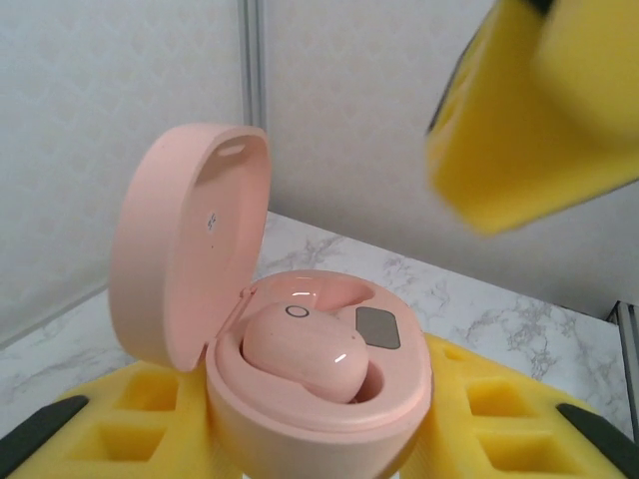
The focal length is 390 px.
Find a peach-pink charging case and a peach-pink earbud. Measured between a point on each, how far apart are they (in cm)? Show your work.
Peach-pink charging case: pixel (290, 443), depth ≈ 5.1 cm
Peach-pink earbud: pixel (301, 344), depth ≈ 5.9 cm
Gap across the image ≈ 1.1 cm
Depth gap = 5.9 - 5.1 = 0.8 cm
Total distance = √(gap across the image² + depth gap²) = √(1.1² + 0.8²) = 1.4 cm
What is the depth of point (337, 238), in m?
0.766
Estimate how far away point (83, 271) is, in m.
0.597
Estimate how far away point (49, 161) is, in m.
0.502
